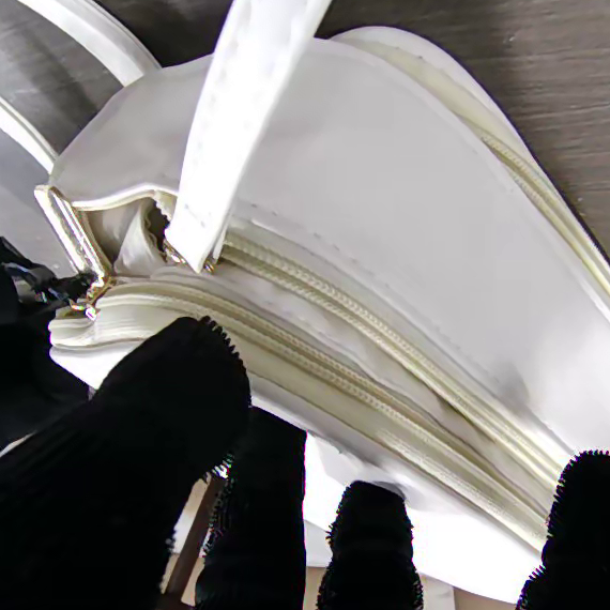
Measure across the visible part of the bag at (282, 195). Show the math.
Actual size ≈ 12.4 cm
Opposite edges: (53, 356), (462, 69)
Apparent size = √((462 − 53)² + (356 − 69)²) = 500 px
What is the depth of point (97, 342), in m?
0.13
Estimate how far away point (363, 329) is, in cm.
13.0
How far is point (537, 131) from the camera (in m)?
0.17
